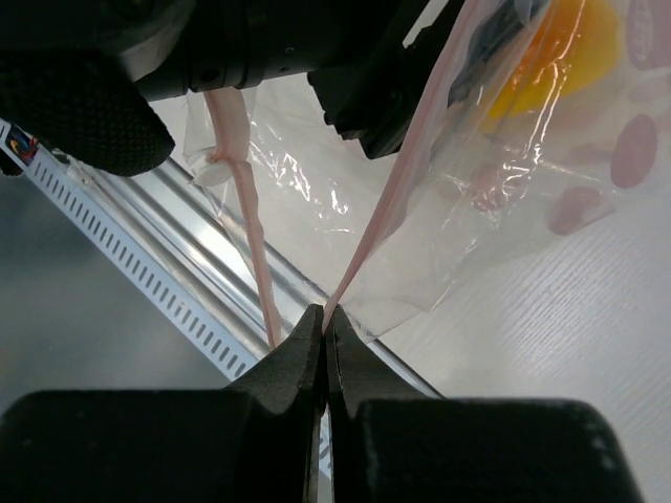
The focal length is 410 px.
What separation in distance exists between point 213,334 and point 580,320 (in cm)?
31.1

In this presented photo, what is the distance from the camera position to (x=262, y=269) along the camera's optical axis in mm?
368

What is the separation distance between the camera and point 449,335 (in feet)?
1.04

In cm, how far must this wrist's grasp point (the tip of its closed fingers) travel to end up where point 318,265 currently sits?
20.2

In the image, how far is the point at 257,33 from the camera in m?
0.12

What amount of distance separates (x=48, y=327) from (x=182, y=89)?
1.560 feet

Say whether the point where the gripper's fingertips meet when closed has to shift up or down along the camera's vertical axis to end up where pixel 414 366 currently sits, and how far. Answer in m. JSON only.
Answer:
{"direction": "down", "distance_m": 0.069}

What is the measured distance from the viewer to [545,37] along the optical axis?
25.3 centimetres

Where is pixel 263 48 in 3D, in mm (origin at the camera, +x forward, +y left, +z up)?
(126, 22, 64)

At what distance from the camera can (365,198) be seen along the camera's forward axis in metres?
0.33

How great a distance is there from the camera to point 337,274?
0.34 meters

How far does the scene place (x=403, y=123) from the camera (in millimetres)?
161

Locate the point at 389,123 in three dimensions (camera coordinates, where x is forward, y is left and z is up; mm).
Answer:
(165, -22, 53)

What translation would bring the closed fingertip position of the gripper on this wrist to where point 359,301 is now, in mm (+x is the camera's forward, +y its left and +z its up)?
(188, -23, -18)

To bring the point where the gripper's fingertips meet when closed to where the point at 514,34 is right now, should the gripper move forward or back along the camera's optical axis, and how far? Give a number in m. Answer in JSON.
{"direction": "back", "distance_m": 0.018}

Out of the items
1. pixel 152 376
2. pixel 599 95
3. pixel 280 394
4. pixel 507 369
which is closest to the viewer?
pixel 280 394

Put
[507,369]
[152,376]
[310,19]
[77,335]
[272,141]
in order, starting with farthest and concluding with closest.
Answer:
[77,335] > [152,376] > [272,141] > [507,369] > [310,19]

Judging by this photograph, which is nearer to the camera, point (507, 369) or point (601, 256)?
point (601, 256)

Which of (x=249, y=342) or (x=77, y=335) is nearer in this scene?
(x=249, y=342)

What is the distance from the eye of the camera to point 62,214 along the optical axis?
1.485 ft

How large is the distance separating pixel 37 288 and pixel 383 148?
488mm

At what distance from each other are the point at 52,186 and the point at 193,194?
0.19 meters

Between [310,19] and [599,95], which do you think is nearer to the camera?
[310,19]

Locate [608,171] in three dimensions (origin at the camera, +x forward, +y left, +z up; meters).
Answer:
(0.265, -0.178, 0.055)

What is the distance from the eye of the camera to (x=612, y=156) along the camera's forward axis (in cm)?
26.4

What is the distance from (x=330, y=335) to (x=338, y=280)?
0.768 ft

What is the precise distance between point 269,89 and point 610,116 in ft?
0.83
